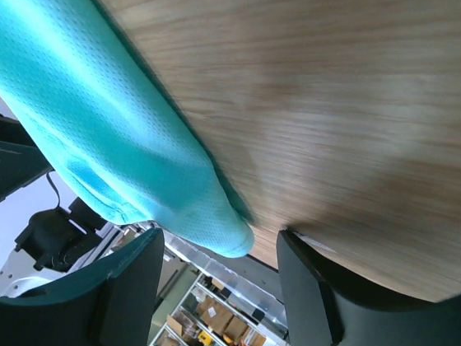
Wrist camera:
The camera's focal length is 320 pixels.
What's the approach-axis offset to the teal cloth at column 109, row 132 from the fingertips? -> about 8 millimeters
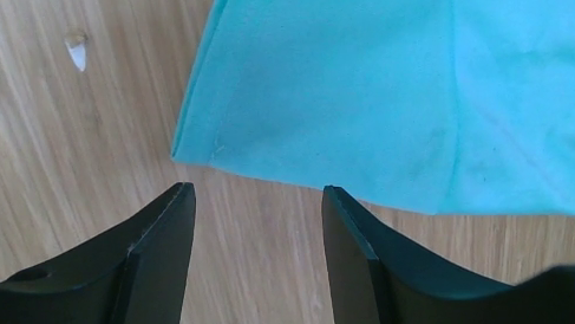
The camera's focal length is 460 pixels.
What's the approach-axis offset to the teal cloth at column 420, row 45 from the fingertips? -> about 82 millimeters
